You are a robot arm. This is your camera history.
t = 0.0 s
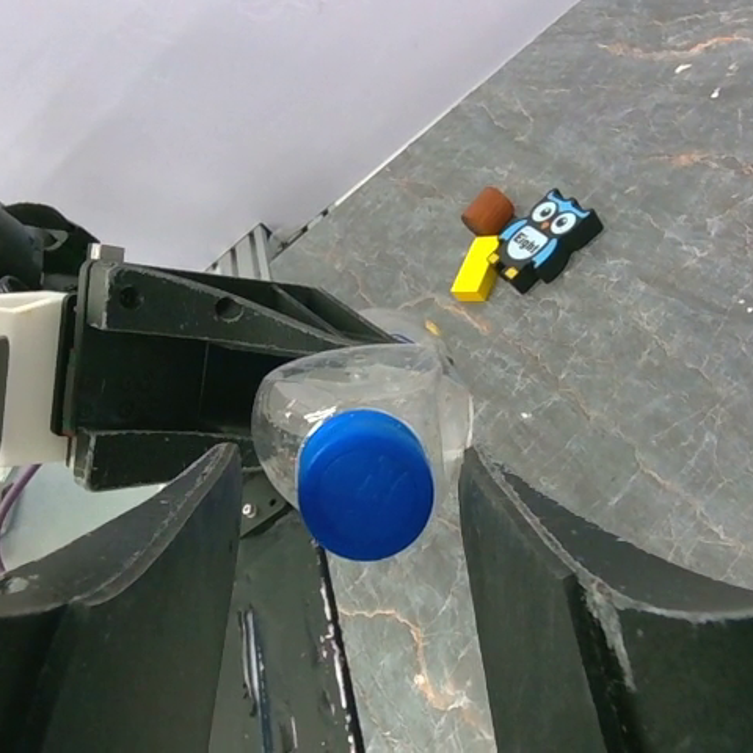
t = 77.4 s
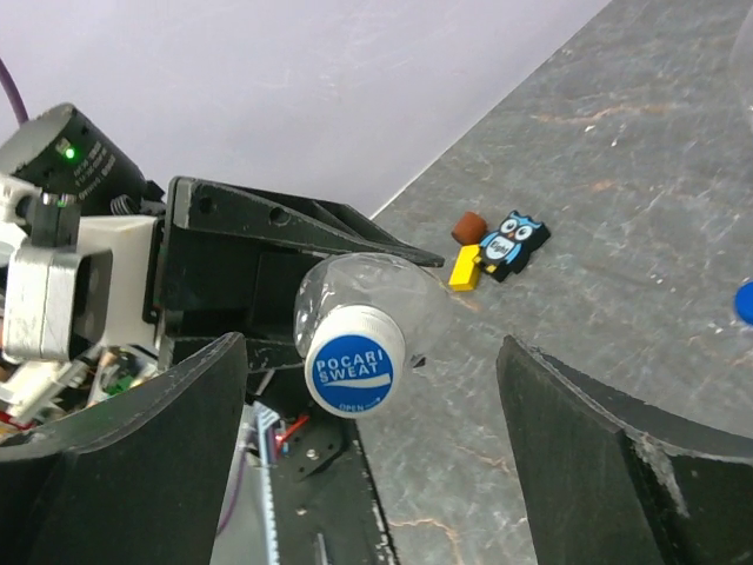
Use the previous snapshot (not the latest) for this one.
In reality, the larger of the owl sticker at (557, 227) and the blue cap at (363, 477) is the owl sticker.
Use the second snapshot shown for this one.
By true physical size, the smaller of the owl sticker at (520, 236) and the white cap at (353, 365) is the white cap.
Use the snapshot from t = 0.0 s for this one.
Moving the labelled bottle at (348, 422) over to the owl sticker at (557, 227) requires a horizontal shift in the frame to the right.
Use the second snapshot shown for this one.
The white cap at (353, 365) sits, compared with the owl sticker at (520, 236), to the left in the photo.
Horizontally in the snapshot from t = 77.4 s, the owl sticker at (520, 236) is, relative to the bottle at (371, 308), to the right.
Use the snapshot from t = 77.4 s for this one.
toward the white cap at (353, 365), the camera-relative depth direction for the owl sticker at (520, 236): closer
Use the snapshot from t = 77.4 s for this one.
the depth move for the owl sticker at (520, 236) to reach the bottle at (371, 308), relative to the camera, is closer
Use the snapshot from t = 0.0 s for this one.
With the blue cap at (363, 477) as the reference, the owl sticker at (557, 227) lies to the right in the picture.
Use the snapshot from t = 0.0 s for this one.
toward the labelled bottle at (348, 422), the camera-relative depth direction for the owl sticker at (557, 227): closer
